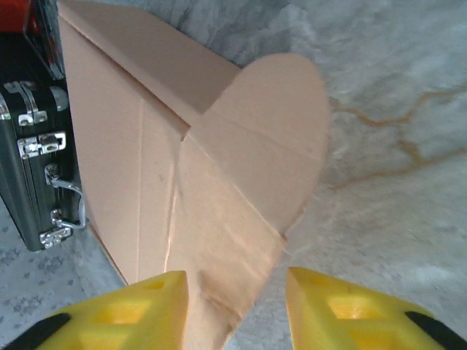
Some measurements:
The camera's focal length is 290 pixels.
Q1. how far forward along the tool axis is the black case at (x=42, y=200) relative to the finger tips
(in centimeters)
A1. about 22.5cm

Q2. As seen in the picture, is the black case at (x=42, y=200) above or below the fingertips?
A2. above

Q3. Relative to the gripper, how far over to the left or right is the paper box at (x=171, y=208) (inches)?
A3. 0.9in to the left

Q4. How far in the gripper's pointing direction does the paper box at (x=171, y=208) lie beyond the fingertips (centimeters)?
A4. about 1.5cm

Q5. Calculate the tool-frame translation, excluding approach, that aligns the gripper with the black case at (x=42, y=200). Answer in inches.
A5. 9.1in to the left, 3.9in down

